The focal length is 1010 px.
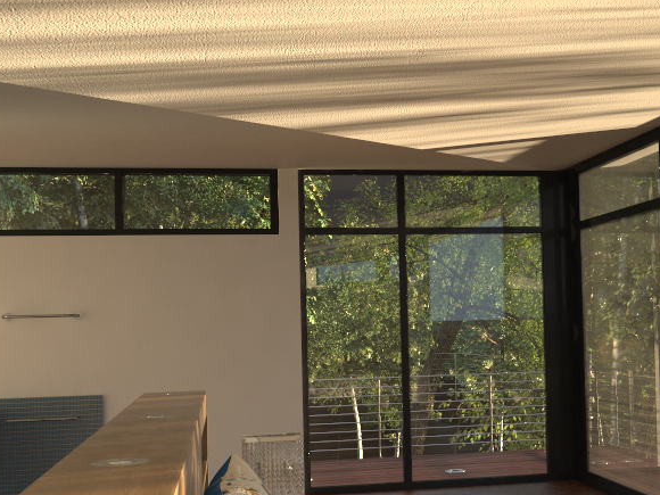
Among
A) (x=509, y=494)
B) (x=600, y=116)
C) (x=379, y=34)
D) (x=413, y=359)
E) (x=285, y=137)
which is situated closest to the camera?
(x=379, y=34)

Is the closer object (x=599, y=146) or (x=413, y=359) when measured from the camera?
(x=599, y=146)

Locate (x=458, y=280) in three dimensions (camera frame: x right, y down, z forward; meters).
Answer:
(1.01, 0.26, 7.86)

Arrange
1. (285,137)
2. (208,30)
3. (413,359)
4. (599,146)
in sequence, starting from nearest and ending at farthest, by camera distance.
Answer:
(208,30)
(285,137)
(599,146)
(413,359)

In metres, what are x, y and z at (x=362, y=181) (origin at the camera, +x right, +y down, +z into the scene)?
(0.26, -0.51, 7.85)

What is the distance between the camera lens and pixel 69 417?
737cm

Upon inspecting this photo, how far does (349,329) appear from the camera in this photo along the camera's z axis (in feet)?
25.4

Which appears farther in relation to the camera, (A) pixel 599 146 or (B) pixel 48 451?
(B) pixel 48 451

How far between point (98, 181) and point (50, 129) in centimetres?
336

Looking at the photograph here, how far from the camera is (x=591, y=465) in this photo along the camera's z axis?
7.46 meters

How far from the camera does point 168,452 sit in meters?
2.67

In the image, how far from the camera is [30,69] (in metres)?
2.75

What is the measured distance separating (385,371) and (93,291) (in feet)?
7.30

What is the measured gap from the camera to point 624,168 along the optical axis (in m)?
6.80

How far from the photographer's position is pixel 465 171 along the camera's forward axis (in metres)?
7.93

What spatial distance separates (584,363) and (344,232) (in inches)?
83.2

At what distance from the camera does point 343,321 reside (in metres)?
7.75

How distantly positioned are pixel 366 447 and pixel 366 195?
6.40 feet

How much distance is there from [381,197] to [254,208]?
982 mm

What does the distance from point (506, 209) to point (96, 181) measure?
3128 millimetres

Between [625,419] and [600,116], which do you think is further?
[625,419]

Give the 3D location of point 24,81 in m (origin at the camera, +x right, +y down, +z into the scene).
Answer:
(-0.82, -0.45, 2.86)

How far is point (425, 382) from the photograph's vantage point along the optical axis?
25.5 ft
